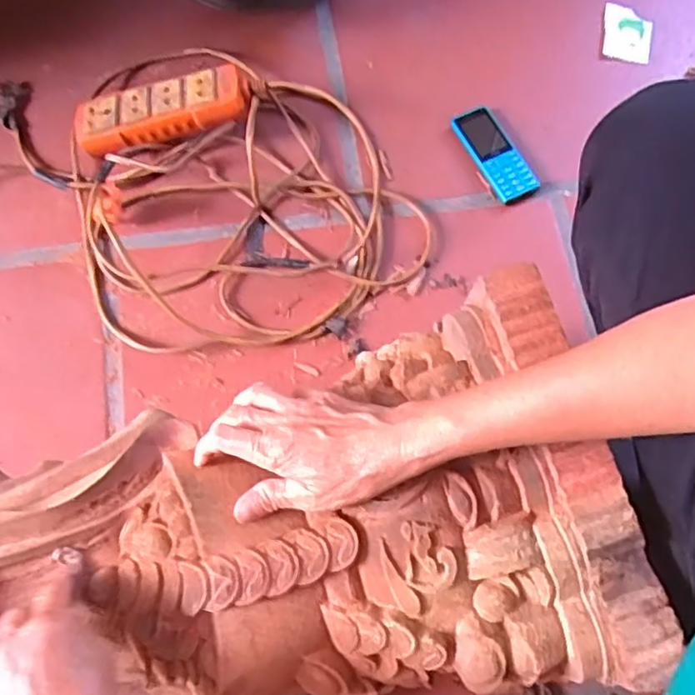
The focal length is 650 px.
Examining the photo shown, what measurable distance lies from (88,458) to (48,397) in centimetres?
18.9

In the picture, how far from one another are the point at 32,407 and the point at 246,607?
36.8 centimetres

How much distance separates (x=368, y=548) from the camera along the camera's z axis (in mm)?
431

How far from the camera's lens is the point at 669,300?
1.227ft

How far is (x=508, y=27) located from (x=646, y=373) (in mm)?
652

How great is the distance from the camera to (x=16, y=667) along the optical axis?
1.202 ft

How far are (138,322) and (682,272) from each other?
518 mm

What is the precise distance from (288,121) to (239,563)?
534 mm

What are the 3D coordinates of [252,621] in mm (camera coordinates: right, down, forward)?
(-61, 177, 418)

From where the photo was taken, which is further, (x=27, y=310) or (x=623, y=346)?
(x=27, y=310)

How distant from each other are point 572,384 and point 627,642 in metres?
0.173

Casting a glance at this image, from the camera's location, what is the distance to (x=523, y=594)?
0.429 m

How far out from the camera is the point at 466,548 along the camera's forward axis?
1.401ft

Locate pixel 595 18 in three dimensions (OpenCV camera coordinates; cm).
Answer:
(32.5, -43.1, 84.7)

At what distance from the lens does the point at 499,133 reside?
2.502 ft

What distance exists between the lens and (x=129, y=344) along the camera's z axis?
675mm

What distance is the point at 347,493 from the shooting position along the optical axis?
0.407 meters

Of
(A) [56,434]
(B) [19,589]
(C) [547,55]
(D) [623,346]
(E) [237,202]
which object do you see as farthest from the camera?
(C) [547,55]

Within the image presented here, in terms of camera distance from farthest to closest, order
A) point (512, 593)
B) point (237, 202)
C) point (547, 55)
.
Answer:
1. point (547, 55)
2. point (237, 202)
3. point (512, 593)

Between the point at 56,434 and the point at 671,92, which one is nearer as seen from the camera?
the point at 671,92

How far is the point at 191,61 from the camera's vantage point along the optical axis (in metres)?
0.784

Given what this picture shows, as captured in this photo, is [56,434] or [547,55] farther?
[547,55]

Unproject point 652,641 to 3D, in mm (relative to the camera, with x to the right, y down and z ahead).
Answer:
(189, 182, 401)
